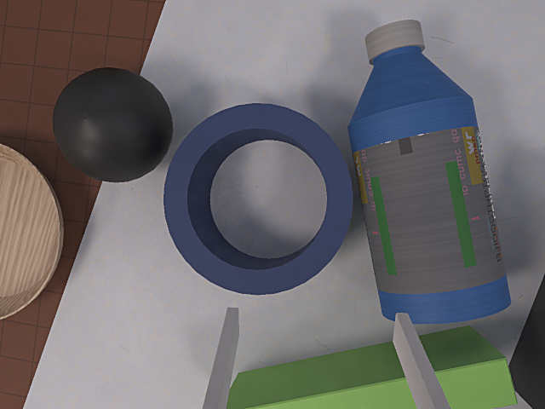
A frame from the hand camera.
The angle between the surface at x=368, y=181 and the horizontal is 61°.
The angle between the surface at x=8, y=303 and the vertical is 35°.
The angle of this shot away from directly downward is 7°.
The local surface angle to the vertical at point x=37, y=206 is 90°.
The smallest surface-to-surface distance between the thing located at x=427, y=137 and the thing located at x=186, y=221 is 4 millimeters.
